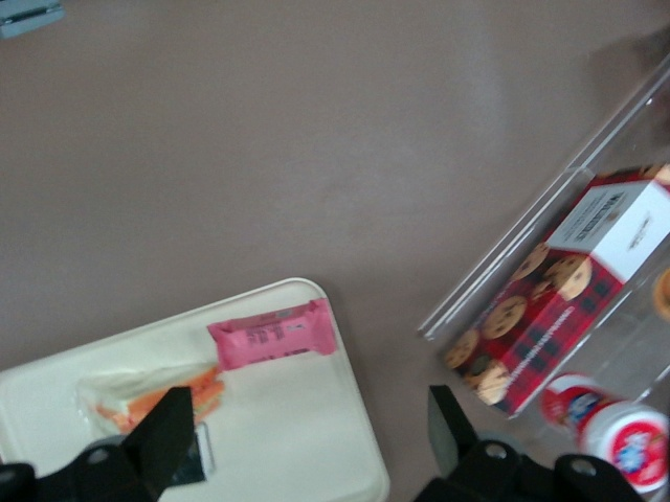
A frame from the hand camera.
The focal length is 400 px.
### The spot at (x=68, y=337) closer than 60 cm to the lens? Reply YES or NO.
YES

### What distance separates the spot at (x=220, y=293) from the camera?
43.3 cm

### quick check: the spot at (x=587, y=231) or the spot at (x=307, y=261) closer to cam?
the spot at (x=587, y=231)

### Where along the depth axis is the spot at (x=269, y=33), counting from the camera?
42.5 cm

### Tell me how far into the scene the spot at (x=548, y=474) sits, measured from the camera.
9.5 cm

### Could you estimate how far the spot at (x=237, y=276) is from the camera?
43.3 cm

